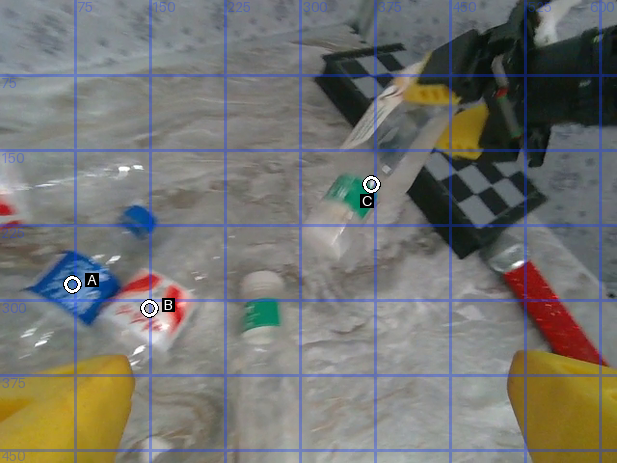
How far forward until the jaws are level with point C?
Approximately 220 mm.
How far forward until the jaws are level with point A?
169 mm more.
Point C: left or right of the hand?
The answer is right.
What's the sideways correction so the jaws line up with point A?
About 186 mm left, I think.
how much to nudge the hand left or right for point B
About 128 mm left, I think.
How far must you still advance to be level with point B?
Estimated 163 mm.
